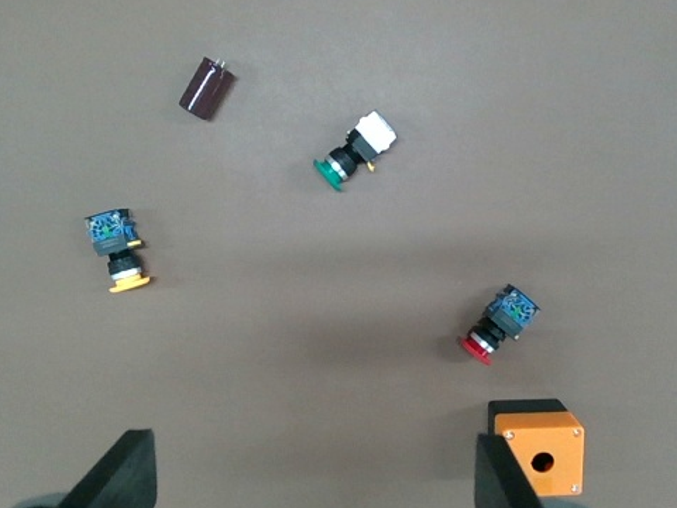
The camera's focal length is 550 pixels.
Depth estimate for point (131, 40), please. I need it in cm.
52.2 cm
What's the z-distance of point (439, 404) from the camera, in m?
0.574 m
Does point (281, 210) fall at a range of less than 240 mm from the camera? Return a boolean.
false
